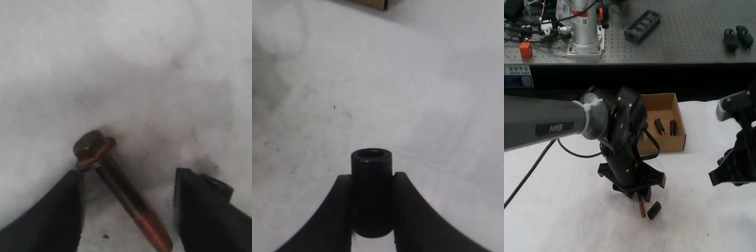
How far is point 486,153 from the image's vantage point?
0.209 metres

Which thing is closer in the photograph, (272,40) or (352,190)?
(352,190)

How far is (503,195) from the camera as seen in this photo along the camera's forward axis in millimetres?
207

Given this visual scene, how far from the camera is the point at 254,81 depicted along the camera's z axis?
20.6 cm

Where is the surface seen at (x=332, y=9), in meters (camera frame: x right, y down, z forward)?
(-0.038, -0.098, 0.211)

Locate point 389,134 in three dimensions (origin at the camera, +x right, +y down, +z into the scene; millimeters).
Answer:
(9, 7, 207)

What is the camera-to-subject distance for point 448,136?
0.209m

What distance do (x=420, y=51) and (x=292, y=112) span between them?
0.116m

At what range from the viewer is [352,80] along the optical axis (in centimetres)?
20.8

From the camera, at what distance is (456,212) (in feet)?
0.673

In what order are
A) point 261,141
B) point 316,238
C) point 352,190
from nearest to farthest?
point 316,238 < point 352,190 < point 261,141

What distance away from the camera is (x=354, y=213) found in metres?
0.109

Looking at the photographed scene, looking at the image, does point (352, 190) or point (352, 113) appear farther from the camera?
point (352, 113)

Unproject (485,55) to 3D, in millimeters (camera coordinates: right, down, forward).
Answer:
(88, -59, 213)

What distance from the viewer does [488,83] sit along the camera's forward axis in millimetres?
212

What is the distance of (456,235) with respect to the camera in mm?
73

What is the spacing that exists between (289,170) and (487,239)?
0.162m

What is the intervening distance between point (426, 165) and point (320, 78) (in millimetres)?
111

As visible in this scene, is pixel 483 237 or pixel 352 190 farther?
pixel 483 237

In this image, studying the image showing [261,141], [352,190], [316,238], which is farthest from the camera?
[261,141]

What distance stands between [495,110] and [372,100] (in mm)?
99

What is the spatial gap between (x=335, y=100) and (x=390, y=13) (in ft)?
0.283

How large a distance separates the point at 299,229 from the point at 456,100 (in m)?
0.159
